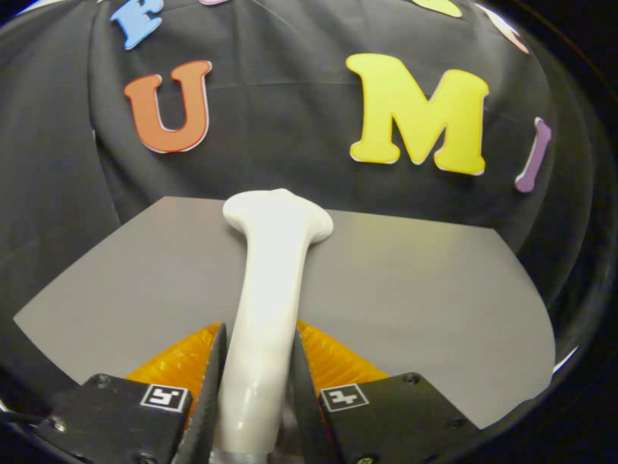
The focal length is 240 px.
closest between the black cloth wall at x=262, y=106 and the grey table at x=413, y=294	grey table
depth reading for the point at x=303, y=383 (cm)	8.4
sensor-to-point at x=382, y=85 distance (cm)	42.9
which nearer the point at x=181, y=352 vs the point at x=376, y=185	point at x=181, y=352
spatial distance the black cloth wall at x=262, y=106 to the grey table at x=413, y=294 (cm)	51.3
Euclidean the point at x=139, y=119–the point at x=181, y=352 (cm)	69.7
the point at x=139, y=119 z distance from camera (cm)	48.0
